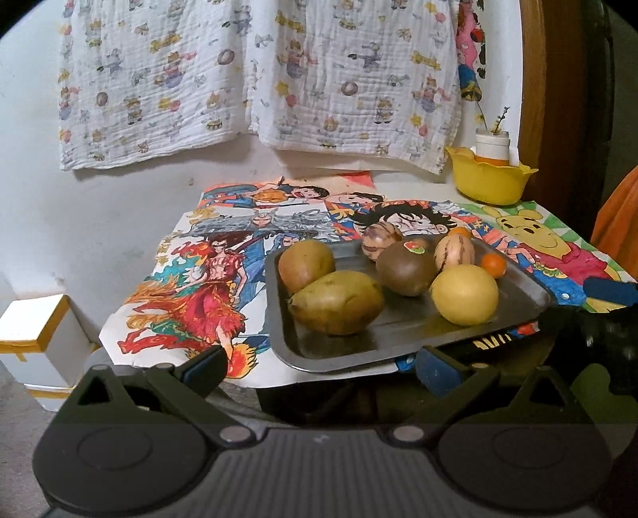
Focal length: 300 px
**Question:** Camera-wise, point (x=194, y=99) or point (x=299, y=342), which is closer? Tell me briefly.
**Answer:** Should be point (x=299, y=342).

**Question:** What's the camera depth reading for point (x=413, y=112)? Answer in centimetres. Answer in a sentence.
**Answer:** Its depth is about 56.7cm.

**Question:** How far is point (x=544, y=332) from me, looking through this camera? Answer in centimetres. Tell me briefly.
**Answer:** Around 13.7cm.

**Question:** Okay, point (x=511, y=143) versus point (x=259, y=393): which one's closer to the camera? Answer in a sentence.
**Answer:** The nearer one is point (x=259, y=393).

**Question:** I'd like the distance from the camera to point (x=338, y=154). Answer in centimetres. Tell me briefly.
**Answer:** Roughly 60.7cm from the viewpoint.

